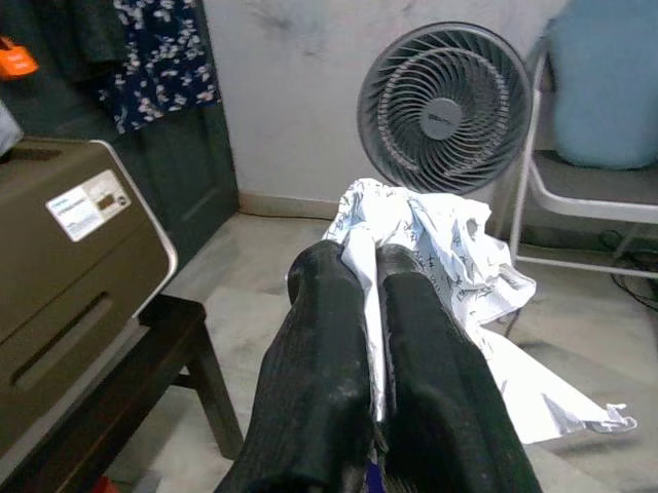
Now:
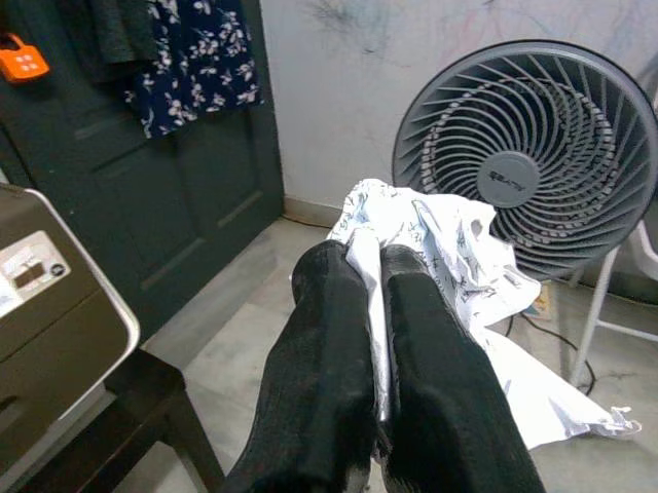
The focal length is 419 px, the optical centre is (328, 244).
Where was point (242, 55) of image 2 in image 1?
[198, 59]
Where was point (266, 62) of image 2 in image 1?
[214, 68]
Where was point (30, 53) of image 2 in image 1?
[20, 53]
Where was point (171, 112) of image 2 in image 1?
[141, 109]
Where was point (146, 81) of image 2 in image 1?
[117, 81]
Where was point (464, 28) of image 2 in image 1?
[386, 31]
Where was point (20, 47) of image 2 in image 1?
[10, 48]
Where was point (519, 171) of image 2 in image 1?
[448, 111]
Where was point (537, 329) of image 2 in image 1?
hidden
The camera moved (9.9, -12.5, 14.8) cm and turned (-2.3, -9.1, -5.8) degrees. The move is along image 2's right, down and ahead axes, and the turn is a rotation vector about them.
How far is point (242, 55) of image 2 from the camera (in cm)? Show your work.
Same point in image 1: (198, 59)
Lens distortion: small
Without the rotation = (198, 59) rotated by (2.3, 9.1, 5.8) degrees = (286, 36)
Shift in x = 286 - 242 = 44 px
Pixels from centre = 286 - 328 = -42 px
Depth = (focal length · move right - pixels from centre · move ahead) / shift = (419 · 9.9 - (-42) · 14.8) / 44 = (4148.1 - (-621.6)) / 44 = 4769.7 / 44 = 108.4 cm
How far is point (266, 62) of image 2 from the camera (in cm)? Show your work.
Same point in image 1: (214, 68)
Lens distortion: small
Without the rotation = (214, 68) rotated by (2.3, 9.1, 5.8) degrees = (300, 46)
Shift in x = 300 - 266 = 34 px
Pixels from centre = 300 - 328 = -28 px
Depth = (focal length · move right - pixels from centre · move ahead) / shift = (419 · 9.9 - (-28) · 14.8) / 34 = (4148.1 - (-414.4)) / 34 = 4562.5 / 34 = 134.2 cm
